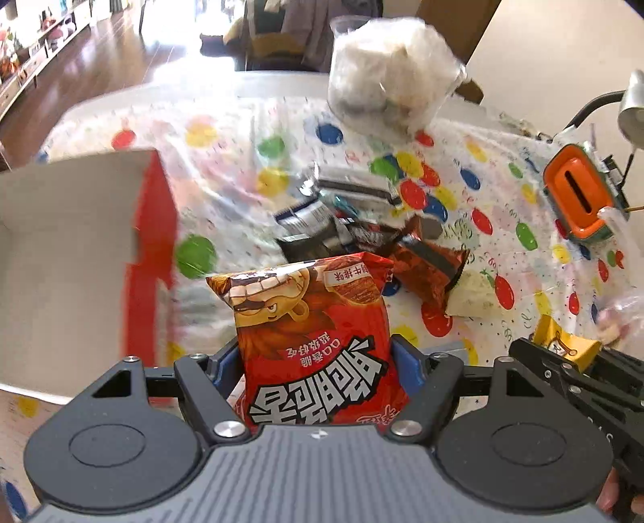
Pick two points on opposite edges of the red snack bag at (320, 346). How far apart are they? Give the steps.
Real span ≈ 6.6 cm
Endpoints: (241, 359), (390, 336)
Span in the image = √((390 − 241)² + (359 − 336)²) = 151 px
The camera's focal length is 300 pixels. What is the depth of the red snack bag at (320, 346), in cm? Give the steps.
Distance = focal length × real span ÷ span in the image = 300 × 6.6 ÷ 151 = 13.1 cm
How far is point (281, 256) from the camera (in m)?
0.318
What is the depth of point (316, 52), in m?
1.464
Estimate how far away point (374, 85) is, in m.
0.380
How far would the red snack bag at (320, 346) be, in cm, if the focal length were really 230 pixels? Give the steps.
Distance = focal length × real span ÷ span in the image = 230 × 6.6 ÷ 151 = 10.1 cm
